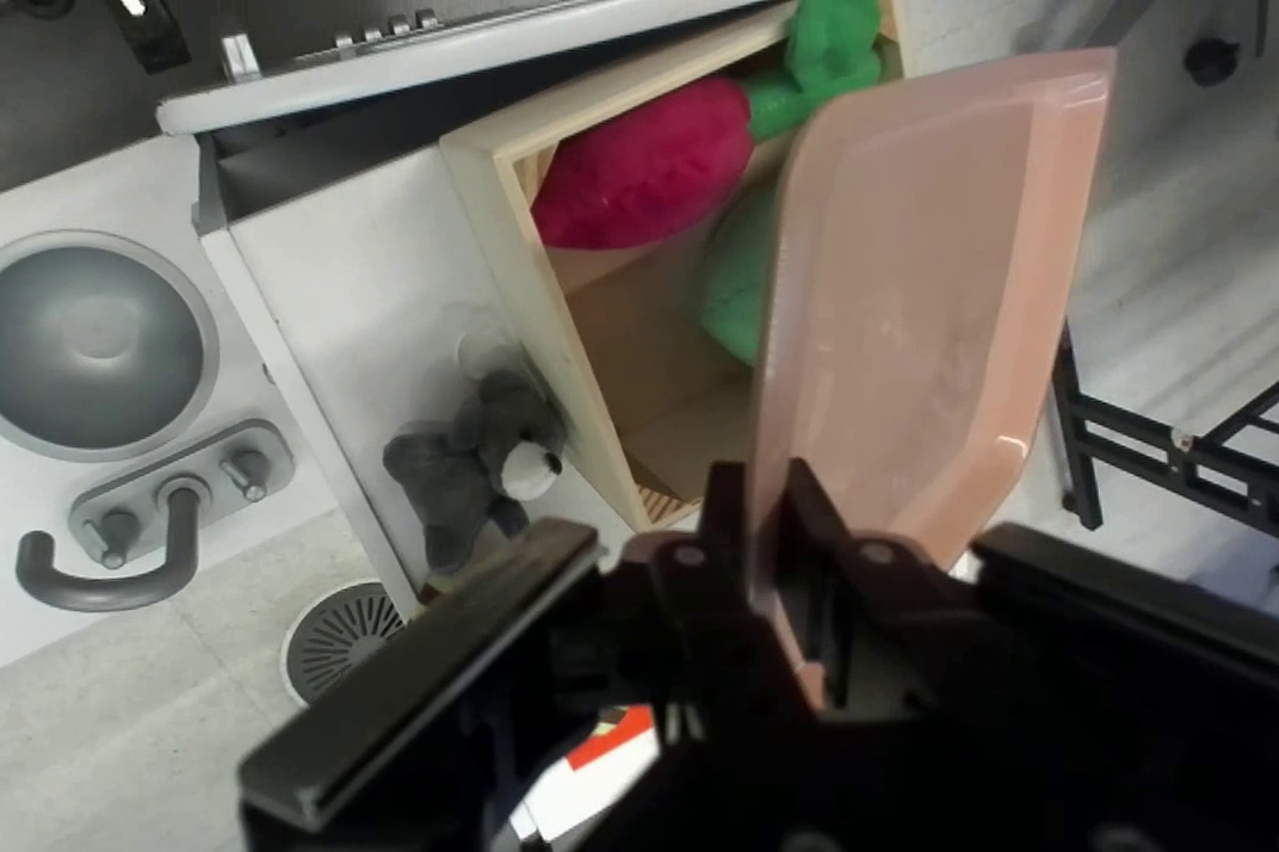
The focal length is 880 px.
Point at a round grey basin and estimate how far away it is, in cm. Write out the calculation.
Location: (84, 341)
Endpoints: (82, 233), (82, 461)
Span in pixels = 461 - 233 = 228 px
Physical span ≈ 15.7 cm
Distance = focal length · physical span / span in pixels = 880 · 15.7 / 228 = 60.6 cm
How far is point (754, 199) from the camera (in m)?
0.299
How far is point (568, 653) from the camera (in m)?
0.108
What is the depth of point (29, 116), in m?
0.881
